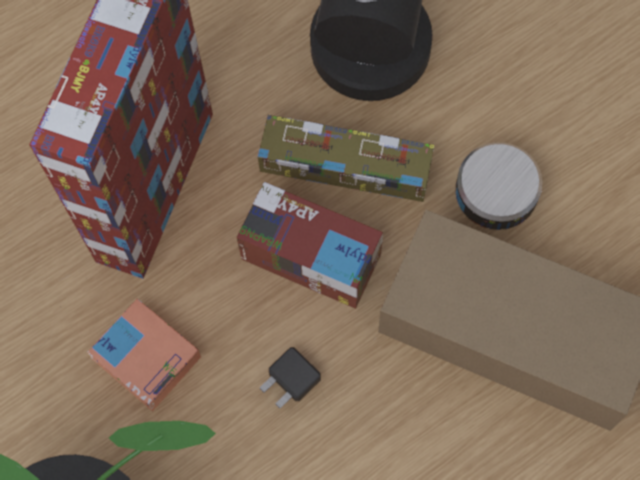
Looking at this photo, what's the depth of the box located at (x=517, y=320)? Say it as you would aloud.
=> One hundred twenty-three centimetres
Guess how far the point at (x=467, y=161) is from the lens. Say it as you would aloud.
=> One hundred thirty-three centimetres
i need the depth for the point at (x=404, y=397)
Say it as you would aloud.
=> One hundred twenty-nine centimetres
Compute the depth of the point at (x=493, y=242) in camera coordinates. Say it as you would aloud.
=> One hundred twenty-six centimetres
If I drew a straight line from the box located at (x=517, y=320) to the point at (x=404, y=397), how long would it be? Say it as you would aloud.
=> Fourteen centimetres
What is the distance between the camera and the point at (x=405, y=150)? Say it as you would aloud.
=> One hundred thirty-three centimetres
Judging from the image, how far is the point at (x=467, y=161) from the point at (x=493, y=242)? Say it as you would aloud.
=> Eleven centimetres
Tell me the distance between the camera and the point at (x=493, y=164). Say it as you would aloud.
=> One hundred thirty-three centimetres
